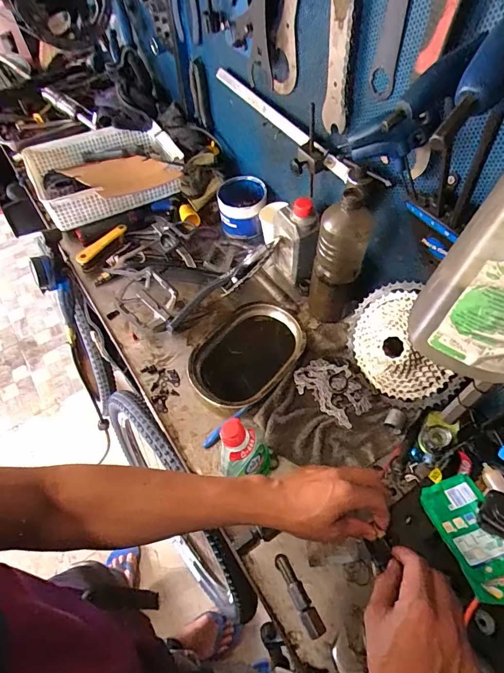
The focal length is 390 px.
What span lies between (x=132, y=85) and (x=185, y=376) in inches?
27.71

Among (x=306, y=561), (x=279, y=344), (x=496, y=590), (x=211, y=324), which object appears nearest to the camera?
(x=496, y=590)

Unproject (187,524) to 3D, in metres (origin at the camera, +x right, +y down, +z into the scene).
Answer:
(-0.069, 0.199, 0.411)

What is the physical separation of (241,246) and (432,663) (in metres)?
0.707

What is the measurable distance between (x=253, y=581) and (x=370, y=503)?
20.9 centimetres

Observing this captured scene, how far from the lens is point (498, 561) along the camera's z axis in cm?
44.5

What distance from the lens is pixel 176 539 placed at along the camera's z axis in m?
1.248

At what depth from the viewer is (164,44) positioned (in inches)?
34.23

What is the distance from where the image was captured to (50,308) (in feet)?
6.188

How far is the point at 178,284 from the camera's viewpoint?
0.765 m

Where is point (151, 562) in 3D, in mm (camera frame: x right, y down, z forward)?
(-327, 735, 1269)

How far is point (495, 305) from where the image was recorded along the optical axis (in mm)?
166

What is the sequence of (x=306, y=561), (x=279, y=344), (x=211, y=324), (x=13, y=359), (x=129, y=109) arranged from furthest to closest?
1. (x=13, y=359)
2. (x=129, y=109)
3. (x=279, y=344)
4. (x=211, y=324)
5. (x=306, y=561)

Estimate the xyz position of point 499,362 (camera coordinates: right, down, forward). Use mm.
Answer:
(117, 12, 184)

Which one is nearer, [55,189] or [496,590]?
[496,590]

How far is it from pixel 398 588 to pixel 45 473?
14.23 inches

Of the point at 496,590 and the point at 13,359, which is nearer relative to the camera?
the point at 496,590

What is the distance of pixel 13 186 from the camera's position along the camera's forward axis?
44.32 inches

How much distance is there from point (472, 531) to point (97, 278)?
30.07 inches

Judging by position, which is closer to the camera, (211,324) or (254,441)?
(254,441)

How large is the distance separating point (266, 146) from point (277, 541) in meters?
0.696

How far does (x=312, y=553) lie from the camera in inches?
20.79

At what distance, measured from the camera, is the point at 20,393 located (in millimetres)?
1624
